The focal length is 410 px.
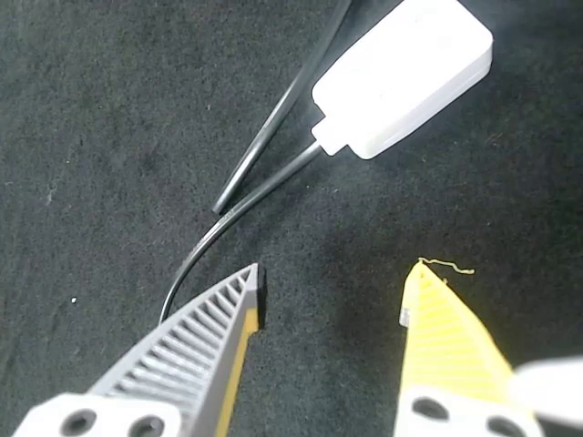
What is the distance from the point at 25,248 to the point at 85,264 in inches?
1.61

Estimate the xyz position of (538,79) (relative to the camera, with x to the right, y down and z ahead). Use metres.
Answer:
(0.076, -0.043, 0.126)

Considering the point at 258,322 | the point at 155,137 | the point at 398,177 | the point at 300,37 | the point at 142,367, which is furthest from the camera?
the point at 155,137

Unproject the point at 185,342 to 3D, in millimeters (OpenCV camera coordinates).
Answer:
(-24, 28, 94)

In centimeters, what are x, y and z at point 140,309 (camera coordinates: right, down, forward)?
(-6.2, 3.7, 17.1)

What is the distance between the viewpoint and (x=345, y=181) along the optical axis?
0.473 feet

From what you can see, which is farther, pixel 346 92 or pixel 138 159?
pixel 138 159

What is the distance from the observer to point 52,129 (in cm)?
20.5

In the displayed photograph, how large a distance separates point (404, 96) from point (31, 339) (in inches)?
7.55

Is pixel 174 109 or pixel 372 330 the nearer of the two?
pixel 372 330

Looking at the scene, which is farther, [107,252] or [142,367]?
[107,252]

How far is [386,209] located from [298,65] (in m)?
0.066

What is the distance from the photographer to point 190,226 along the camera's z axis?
0.166m

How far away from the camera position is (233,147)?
0.536ft

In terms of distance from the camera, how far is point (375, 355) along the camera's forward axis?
0.437 ft

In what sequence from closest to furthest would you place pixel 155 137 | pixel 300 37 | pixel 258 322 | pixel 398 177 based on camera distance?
pixel 258 322 → pixel 398 177 → pixel 300 37 → pixel 155 137

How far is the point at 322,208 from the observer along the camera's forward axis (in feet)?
0.480

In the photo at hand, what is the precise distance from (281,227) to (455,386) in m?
0.084

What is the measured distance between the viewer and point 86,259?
0.607 ft

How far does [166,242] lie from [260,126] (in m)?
0.061

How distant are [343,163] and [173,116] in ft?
0.261

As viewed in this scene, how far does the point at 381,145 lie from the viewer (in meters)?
0.134

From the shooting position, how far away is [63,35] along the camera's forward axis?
0.212m
